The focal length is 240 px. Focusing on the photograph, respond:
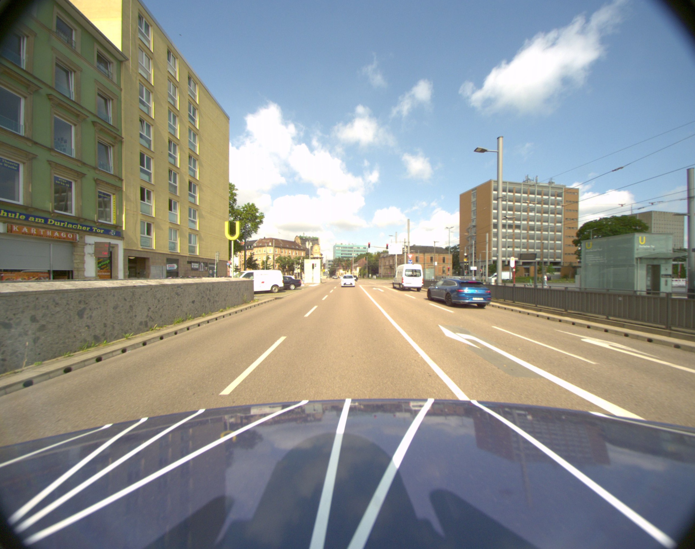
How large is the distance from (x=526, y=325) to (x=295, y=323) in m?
8.24

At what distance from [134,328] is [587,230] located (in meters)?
110

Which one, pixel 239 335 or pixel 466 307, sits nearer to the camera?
pixel 239 335

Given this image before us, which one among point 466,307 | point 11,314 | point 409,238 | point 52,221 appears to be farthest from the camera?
point 409,238

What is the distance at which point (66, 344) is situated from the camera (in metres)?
4.56

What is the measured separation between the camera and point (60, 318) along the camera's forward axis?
446 centimetres

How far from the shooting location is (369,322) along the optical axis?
8581 millimetres

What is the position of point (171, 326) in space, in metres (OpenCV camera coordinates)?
(-5.22, 1.44, 7.16)

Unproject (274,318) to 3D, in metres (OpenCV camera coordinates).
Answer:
(-2.90, 1.61, 9.54)

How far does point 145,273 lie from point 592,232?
10617 centimetres

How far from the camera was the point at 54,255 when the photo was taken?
45.4 feet

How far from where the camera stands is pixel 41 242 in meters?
13.2

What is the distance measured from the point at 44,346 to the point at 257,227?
50410 millimetres

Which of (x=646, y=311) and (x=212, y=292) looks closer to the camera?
(x=646, y=311)

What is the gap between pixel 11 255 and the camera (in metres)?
12.1

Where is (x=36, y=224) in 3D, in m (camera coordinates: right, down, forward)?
(-16.25, -2.72, 12.68)

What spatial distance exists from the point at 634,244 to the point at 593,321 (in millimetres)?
14275

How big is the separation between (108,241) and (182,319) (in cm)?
1487

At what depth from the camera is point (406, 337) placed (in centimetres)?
652

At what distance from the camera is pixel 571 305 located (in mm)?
8782

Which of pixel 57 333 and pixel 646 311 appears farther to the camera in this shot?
pixel 646 311

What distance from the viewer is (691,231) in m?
14.6

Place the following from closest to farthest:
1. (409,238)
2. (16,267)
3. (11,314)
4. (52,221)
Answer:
(11,314), (16,267), (52,221), (409,238)
